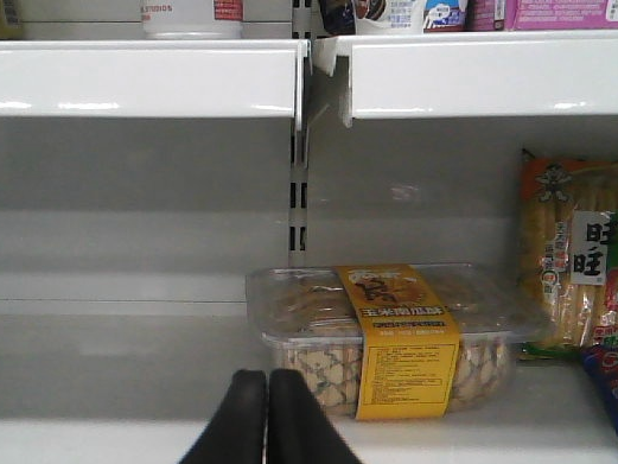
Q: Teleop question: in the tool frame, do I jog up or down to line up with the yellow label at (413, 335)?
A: down
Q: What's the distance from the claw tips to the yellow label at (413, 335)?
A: approximately 340 mm
